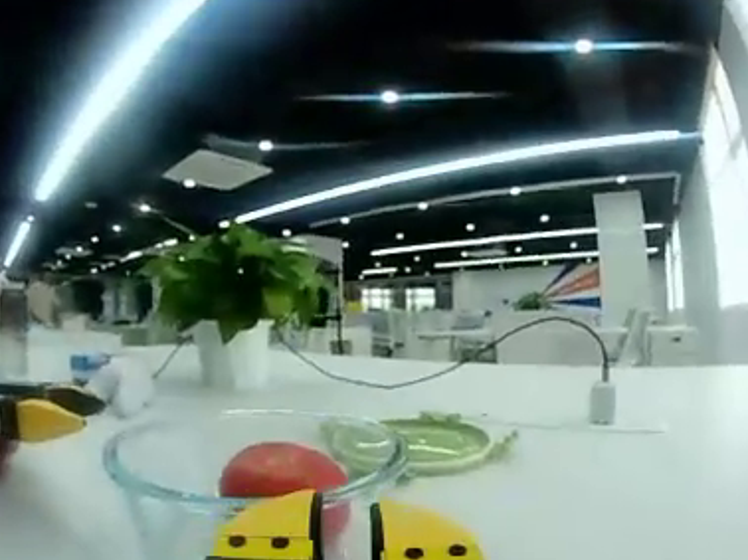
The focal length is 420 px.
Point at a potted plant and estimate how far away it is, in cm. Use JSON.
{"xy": [236, 281], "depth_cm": 70.2}
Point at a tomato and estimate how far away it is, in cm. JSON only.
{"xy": [272, 469], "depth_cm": 20.0}
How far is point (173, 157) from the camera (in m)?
4.004
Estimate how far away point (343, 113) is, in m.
3.603
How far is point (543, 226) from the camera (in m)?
5.399
